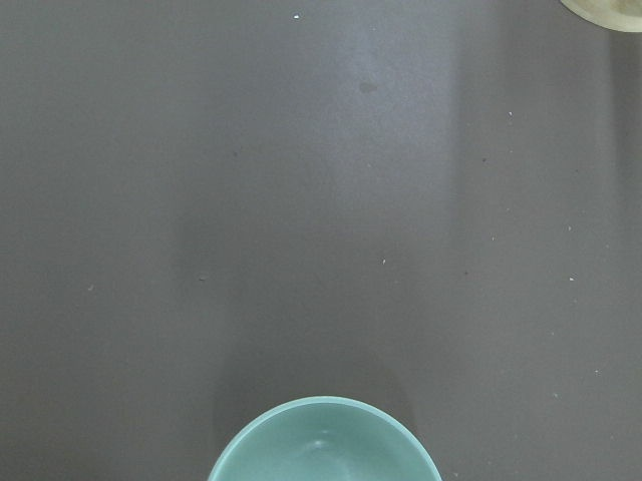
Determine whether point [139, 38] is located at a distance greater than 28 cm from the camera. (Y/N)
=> Y.
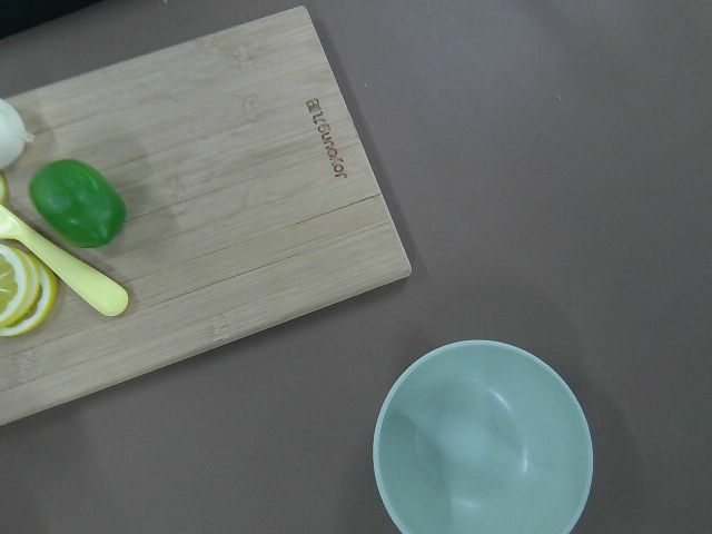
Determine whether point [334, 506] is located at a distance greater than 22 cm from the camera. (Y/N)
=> Y.
